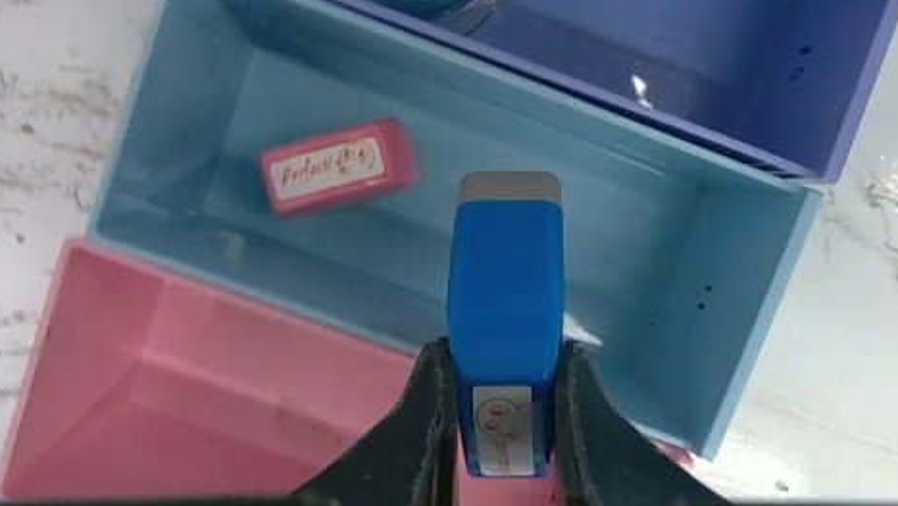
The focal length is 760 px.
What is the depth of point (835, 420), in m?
0.277
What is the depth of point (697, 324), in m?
0.225
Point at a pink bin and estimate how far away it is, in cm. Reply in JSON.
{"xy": [172, 387], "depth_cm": 26.0}
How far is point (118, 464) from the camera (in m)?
0.223
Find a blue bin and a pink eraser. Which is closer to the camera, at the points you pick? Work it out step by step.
Blue bin: at (685, 239), depth: about 25.8 cm
Pink eraser: at (364, 162), depth: about 19.9 cm
Comparison: 19.9 < 25.8
Closer: pink eraser
